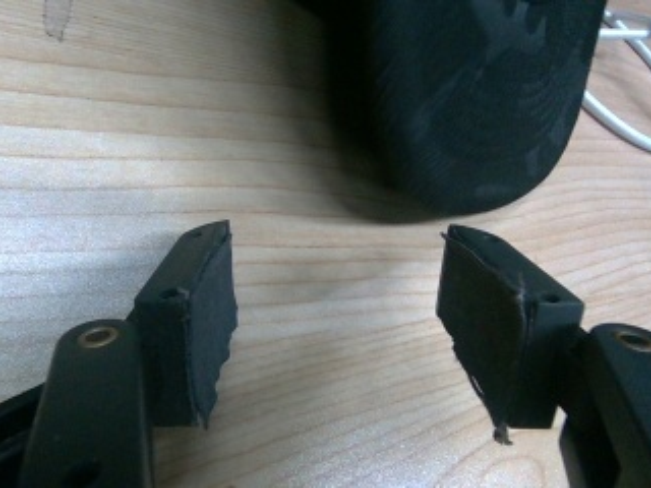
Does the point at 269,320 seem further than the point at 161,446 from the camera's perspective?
Yes

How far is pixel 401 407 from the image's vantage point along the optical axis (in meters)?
0.12

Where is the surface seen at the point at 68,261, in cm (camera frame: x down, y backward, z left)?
(0.4, -9.4, 5.7)

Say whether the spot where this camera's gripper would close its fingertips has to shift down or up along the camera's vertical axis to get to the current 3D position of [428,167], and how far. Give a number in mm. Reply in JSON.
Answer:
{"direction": "up", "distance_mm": 29}

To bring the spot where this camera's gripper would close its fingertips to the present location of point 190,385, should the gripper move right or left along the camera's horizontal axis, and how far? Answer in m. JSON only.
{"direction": "left", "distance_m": 0.024}

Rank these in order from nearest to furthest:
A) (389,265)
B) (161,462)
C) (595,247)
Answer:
(161,462), (389,265), (595,247)

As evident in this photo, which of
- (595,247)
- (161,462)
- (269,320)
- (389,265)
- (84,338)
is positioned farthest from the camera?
(595,247)

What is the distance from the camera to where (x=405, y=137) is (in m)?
0.12

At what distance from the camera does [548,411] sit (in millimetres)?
78

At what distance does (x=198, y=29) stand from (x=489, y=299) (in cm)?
12.4

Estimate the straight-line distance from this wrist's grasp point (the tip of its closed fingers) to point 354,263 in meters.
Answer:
0.02

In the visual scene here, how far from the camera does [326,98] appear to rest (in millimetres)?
156

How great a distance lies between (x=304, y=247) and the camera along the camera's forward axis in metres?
0.12

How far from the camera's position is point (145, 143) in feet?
0.38

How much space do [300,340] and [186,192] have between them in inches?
1.92

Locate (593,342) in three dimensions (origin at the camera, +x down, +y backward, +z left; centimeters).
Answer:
(1.5, -6.9, -4.0)

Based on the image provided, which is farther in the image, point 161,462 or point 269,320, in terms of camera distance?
point 269,320

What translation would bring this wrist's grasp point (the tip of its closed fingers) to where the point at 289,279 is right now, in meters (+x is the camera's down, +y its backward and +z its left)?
(0.002, -0.003, 0.012)

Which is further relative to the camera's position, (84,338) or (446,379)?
(446,379)

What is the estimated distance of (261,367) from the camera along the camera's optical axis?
103 mm

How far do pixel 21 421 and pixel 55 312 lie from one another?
3.2 centimetres

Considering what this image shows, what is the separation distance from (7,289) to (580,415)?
0.350ft

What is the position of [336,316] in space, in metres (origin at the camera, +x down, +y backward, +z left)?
(0.019, -0.119, -0.003)

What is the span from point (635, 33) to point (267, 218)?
26.7 cm

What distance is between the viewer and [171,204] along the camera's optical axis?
111 mm

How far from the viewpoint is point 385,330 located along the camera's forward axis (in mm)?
124

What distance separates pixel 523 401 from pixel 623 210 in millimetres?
176
